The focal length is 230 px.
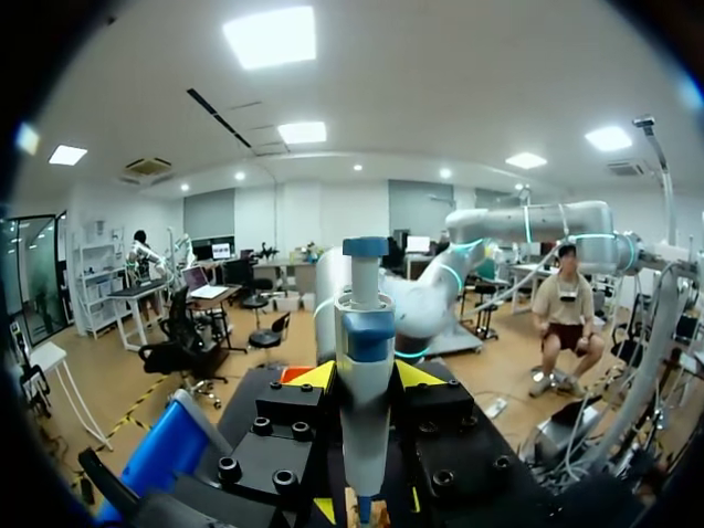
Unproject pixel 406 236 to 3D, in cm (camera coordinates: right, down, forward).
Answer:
(121.0, -61.3, 514.9)

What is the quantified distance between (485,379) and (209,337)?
9.373ft

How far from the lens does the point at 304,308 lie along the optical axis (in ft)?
12.472

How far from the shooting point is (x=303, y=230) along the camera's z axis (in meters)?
5.123

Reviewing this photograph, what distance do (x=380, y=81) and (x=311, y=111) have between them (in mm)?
915

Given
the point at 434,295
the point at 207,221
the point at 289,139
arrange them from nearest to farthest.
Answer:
the point at 434,295 < the point at 289,139 < the point at 207,221

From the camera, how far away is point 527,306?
322.1cm

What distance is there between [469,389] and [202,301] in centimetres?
232.6

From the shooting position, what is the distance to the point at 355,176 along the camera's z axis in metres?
5.031

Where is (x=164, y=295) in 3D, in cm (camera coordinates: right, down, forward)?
(-322.4, 48.5, 303.4)

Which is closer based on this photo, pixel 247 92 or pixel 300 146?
pixel 247 92

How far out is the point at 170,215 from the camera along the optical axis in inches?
183.72

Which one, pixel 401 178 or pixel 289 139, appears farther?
pixel 401 178

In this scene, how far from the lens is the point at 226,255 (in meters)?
5.151

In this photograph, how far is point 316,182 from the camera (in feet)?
16.511

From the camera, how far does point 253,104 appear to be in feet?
6.127

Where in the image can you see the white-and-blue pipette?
[365, 329]

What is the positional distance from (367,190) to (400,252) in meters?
1.705
